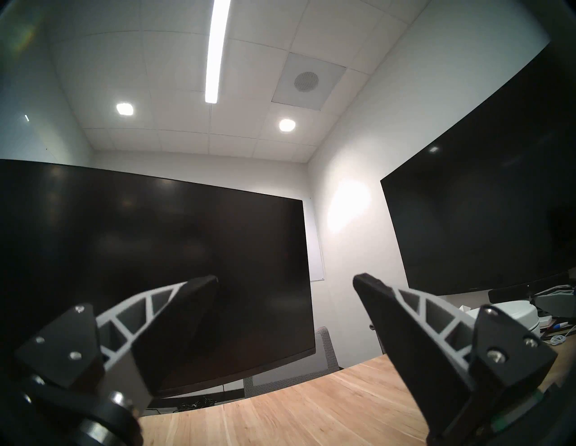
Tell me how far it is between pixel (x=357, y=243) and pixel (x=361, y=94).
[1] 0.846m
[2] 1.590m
2
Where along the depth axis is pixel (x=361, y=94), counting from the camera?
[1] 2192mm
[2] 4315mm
1
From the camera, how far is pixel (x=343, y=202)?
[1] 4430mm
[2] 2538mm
2
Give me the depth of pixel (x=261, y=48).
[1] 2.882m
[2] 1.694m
2
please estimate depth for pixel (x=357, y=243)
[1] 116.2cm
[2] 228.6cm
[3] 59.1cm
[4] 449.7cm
2
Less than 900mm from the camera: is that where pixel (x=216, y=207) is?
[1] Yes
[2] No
1
